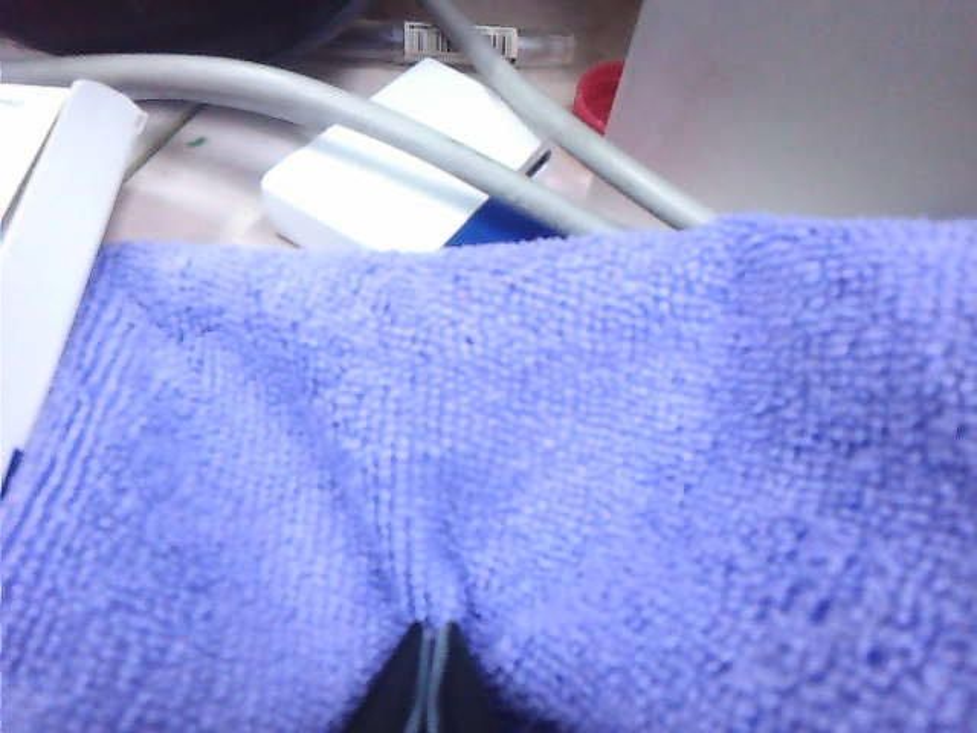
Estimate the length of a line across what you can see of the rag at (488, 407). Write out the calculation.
Actual span ≈ 6.1 cm
Endpoints: (488, 246), (488, 674)
Span in the image = 674 − 246 = 428 px
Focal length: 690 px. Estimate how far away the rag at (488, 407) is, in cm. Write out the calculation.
Distance from the camera = focal length × actual span / span in the image = 690 × 6.1 / 428 = 9.8 cm
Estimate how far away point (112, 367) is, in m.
0.107
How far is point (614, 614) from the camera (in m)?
0.088
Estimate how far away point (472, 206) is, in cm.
14.8
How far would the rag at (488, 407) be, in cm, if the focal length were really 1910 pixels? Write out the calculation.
Distance from the camera = focal length × actual span / span in the image = 1910 × 6.1 / 428 = 27.2 cm
